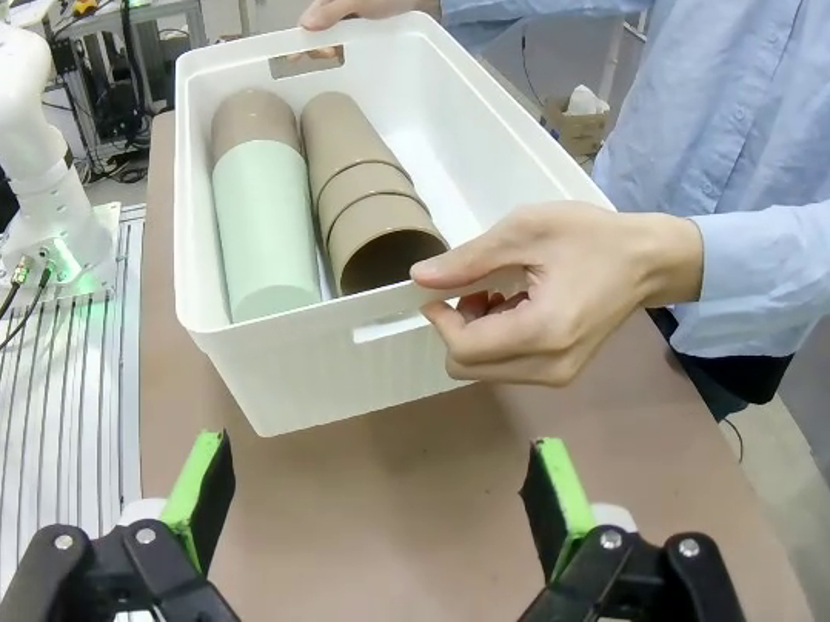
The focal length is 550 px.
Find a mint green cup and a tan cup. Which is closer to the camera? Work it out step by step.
Mint green cup: at (259, 179), depth ≈ 43.7 cm
Tan cup: at (250, 114), depth ≈ 50.4 cm
Compare the depths: 43.7 < 50.4
Closer: mint green cup
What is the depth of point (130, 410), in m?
0.705
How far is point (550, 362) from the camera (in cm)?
26.2
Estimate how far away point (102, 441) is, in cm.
67.0
